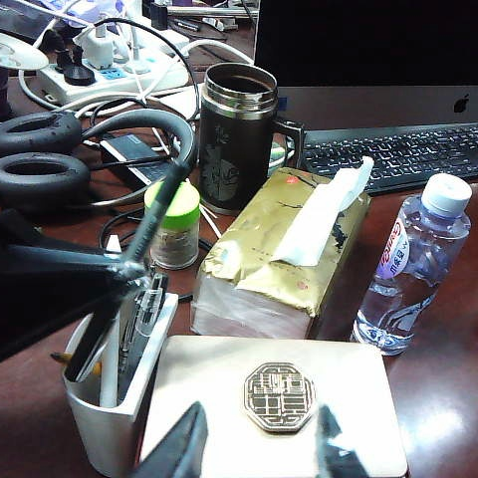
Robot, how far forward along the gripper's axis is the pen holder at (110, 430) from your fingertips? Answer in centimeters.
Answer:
10.4
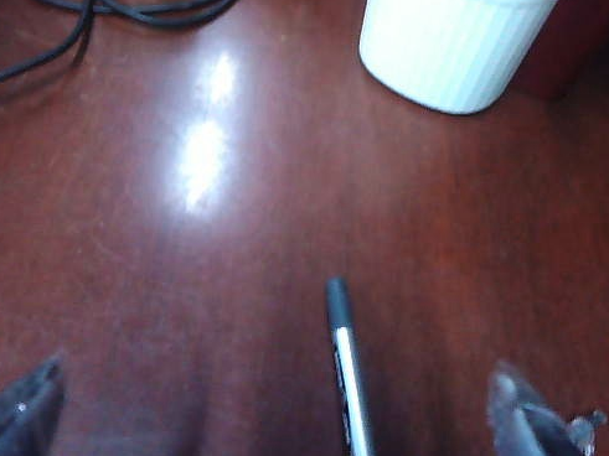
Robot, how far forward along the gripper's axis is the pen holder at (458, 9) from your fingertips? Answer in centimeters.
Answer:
18.2
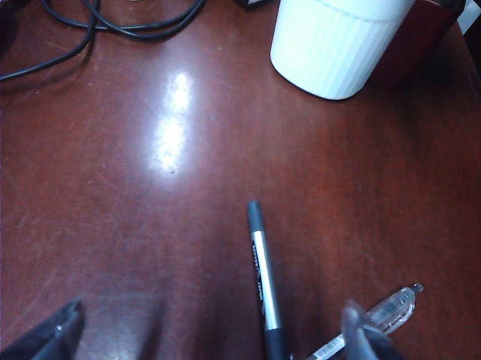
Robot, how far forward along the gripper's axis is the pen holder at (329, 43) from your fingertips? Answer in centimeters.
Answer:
18.8
